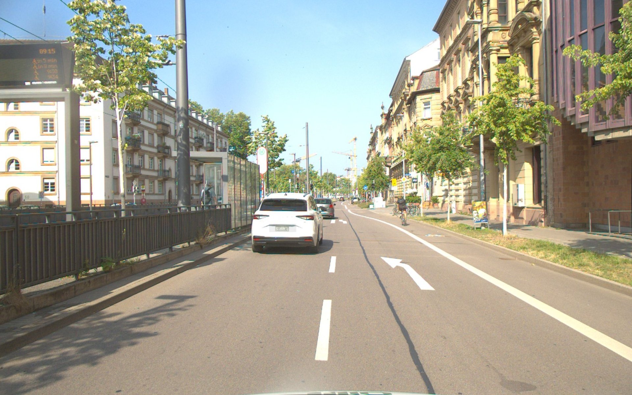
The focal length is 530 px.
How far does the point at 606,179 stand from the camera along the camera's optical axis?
20040mm

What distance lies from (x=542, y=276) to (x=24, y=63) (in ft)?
32.3

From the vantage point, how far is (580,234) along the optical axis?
709 inches

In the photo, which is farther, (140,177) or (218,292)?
(140,177)

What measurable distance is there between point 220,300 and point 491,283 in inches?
196

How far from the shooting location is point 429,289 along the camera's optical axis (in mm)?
8962

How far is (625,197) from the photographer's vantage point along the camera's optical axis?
1864cm

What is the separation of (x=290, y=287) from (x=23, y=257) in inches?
161

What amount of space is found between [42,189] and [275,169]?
3915 cm

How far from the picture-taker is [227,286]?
29.7 ft

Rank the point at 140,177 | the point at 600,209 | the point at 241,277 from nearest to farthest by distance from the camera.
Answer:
the point at 241,277
the point at 600,209
the point at 140,177

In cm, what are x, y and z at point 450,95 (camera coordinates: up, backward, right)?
(759, -4268, 1042)

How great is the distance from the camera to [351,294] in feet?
27.4

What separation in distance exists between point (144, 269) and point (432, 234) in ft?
48.8

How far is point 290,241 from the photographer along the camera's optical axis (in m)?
13.1

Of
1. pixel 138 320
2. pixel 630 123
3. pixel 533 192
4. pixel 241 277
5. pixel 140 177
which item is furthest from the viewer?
pixel 140 177

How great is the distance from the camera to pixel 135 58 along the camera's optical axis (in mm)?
10796

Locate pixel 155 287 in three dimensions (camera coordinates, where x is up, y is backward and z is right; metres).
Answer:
(-1.49, -8.94, -2.79)

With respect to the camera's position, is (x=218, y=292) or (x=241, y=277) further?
(x=241, y=277)

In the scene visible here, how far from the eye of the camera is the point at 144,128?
7127 centimetres

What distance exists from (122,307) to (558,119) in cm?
1623

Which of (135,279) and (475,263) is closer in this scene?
(135,279)

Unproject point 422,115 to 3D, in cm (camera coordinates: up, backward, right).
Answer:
(890, -6314, 1208)
